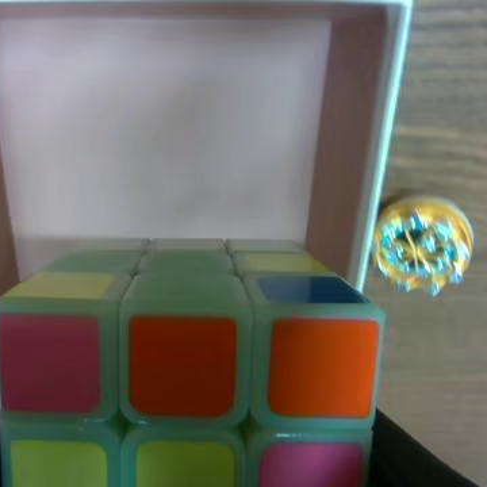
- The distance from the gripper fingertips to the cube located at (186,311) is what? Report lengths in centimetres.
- about 4.2 cm
